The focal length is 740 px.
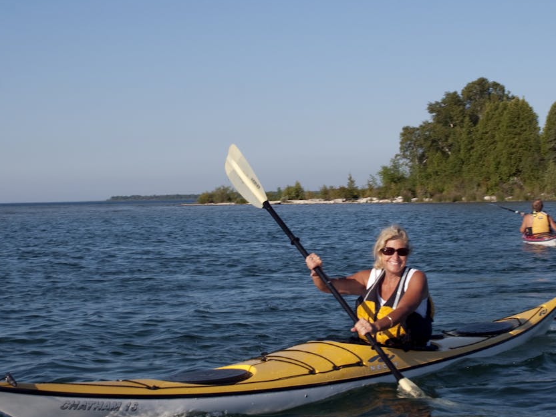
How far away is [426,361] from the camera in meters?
6.90

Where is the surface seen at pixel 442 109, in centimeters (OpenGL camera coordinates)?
(1657, 996, -7388)

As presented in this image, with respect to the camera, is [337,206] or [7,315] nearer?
[7,315]

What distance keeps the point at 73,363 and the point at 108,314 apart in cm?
329

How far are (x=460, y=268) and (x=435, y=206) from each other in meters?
44.5

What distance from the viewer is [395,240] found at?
6.35 m

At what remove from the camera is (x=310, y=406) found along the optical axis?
6185 millimetres

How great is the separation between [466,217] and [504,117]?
2593cm

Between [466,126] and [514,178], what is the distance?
8.64 metres

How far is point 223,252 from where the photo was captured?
2263 cm

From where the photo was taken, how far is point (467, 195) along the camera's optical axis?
64977 millimetres

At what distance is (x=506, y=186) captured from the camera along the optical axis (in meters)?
61.7

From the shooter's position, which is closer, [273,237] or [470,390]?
[470,390]

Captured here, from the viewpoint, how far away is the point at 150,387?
5.43m

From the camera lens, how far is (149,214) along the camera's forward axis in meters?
71.9

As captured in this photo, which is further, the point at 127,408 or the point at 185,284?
the point at 185,284

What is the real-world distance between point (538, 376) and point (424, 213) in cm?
4136

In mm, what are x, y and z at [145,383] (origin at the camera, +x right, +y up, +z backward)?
(-957, -1275, -5501)

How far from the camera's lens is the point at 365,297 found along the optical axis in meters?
6.68

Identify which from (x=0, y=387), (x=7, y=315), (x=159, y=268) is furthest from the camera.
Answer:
(x=159, y=268)

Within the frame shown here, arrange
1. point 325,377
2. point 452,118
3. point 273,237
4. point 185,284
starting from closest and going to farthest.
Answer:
point 325,377 < point 185,284 < point 273,237 < point 452,118

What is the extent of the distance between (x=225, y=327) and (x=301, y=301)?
2510 mm

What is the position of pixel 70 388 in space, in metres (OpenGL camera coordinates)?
(-1.38, -1.20, -5.09)
